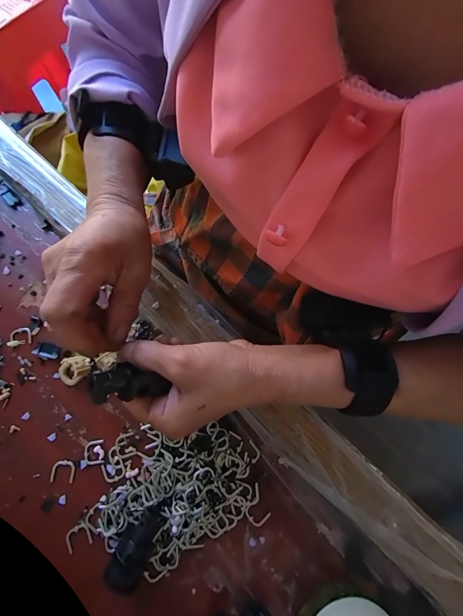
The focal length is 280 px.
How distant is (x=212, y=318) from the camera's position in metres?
0.267

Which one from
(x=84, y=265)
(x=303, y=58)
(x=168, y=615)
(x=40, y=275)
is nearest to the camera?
(x=303, y=58)

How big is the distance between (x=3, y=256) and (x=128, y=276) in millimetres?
191

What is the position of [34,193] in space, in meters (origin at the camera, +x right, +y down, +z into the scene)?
(-0.203, -0.119, 0.291)

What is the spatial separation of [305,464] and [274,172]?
0.732ft

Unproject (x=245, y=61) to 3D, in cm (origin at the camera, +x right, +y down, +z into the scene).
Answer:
(0.6, -9.9, 11.3)

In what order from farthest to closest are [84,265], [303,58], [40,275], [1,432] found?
[40,275] → [1,432] → [84,265] → [303,58]

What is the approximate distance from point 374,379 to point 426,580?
177 millimetres

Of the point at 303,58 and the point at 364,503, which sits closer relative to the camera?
the point at 303,58

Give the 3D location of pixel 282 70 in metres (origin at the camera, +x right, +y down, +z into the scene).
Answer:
(0.020, -0.092, 0.110)

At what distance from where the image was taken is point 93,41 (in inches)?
8.56

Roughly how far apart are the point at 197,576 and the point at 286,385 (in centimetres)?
18.6

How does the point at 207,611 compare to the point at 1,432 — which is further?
the point at 1,432

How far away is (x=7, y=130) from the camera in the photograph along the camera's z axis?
309 millimetres

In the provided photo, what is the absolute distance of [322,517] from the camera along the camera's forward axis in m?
0.240

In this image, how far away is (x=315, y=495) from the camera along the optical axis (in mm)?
243

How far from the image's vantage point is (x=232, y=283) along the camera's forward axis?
11.57 inches

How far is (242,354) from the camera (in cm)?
18.0

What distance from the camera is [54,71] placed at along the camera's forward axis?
1.131m

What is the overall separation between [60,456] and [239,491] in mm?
157

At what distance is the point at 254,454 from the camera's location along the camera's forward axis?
24.9 cm

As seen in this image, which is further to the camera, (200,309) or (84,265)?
(200,309)

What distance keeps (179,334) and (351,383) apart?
0.491 feet
